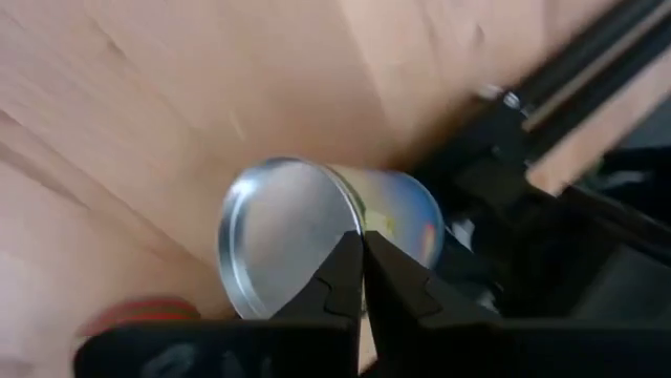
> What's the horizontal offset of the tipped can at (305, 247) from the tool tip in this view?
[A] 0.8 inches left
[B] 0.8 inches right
A
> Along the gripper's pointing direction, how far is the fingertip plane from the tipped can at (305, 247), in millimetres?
18 millimetres.
